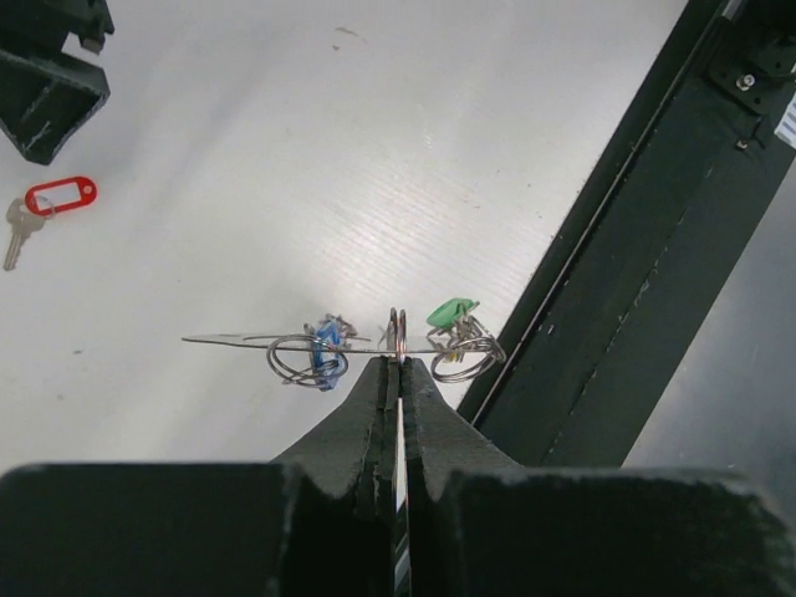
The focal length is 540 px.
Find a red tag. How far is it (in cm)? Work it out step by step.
Location: (83, 185)
Edges: (27, 204), (95, 187)
Apparent span = sqrt((95 - 27)**2 + (204 - 187)**2) = 70 px
Actual span ~ 4.8 cm
Distance from the camera = focal length * actual span / apparent span = 540 * 4.8 / 70 = 37.0 cm
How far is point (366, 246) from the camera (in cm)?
42.9
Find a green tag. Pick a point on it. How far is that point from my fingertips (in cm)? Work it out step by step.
Where the fingertips would meet: pixel (402, 369), depth ~ 14.9 cm
Green tag: pixel (442, 317), depth ~ 43.5 cm
Forward = object depth - fingertip depth = 43.5 - 14.9 = 28.6 cm
Right of the fingertips ~ 2.9 cm
Down from the fingertips ~ -0.6 cm
Straight-line distance = sqrt(forward**2 + right**2 + down**2) = sqrt(28.6**2 + 2.9**2 + (-0.6)**2) = 28.8 cm
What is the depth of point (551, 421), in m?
0.45
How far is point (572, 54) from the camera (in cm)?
45.6
